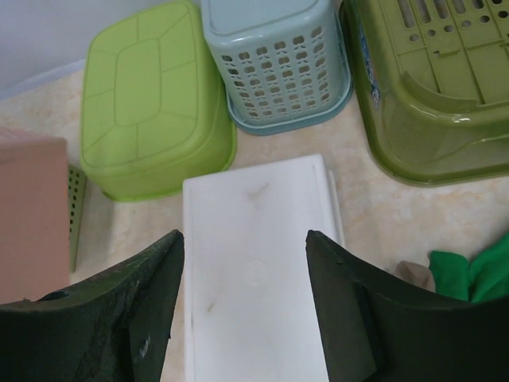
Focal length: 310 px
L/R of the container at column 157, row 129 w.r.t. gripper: left
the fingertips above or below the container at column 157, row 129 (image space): below
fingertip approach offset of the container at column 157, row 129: 30cm
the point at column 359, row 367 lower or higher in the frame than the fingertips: lower
